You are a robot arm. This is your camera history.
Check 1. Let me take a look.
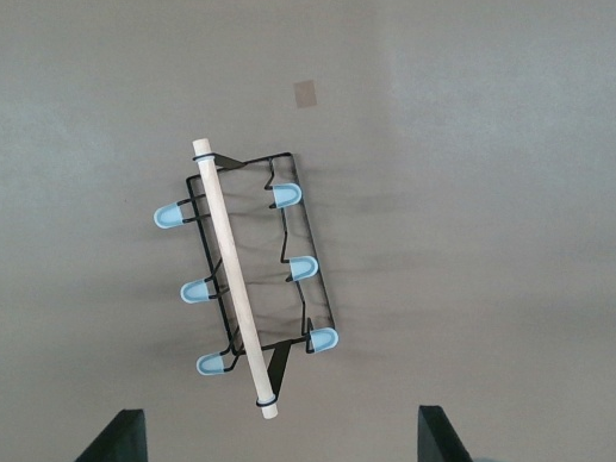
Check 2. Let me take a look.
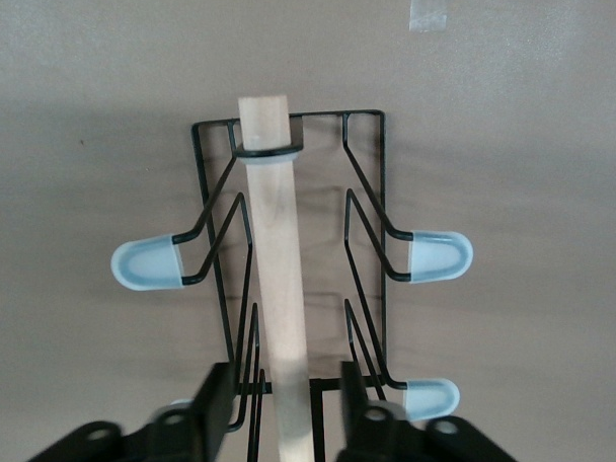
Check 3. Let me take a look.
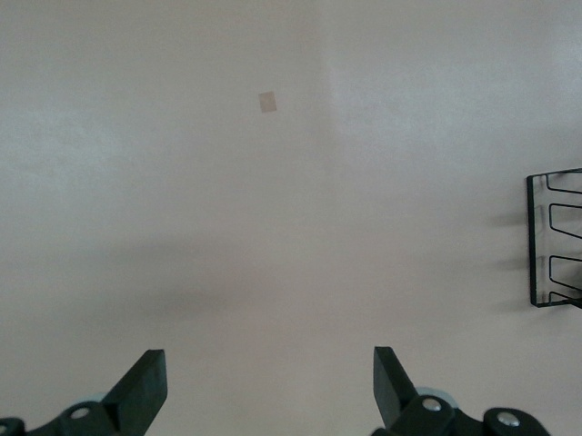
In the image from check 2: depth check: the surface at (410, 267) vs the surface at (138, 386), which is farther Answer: the surface at (138, 386)
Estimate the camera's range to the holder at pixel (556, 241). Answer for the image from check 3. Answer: approximately 23.2 inches
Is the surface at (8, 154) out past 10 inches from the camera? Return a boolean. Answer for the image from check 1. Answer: true
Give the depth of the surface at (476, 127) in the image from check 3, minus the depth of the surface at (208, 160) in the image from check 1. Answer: 7.1 inches
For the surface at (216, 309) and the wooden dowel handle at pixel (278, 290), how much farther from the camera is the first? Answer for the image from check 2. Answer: approximately 7.2 inches
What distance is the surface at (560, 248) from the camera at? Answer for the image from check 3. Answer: approximately 23.3 inches
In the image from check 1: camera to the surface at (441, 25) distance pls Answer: approximately 21.0 inches
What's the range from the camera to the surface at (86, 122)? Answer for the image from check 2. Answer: approximately 10.7 inches
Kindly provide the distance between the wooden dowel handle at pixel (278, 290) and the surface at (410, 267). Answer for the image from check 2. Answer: approximately 2.0 inches
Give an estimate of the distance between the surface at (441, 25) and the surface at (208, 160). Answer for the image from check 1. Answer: approximately 13.1 inches
